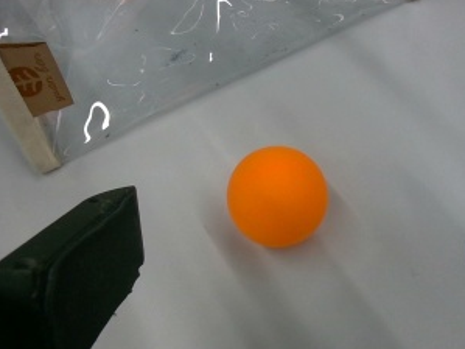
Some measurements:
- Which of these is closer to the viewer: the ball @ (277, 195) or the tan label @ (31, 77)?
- The ball is closest.
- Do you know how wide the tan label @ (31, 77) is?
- Best guess: 1.8 cm.
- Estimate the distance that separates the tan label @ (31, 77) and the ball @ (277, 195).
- Looks like 11.7 cm.
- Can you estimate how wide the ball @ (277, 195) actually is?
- Around 3.8 cm, I'd say.
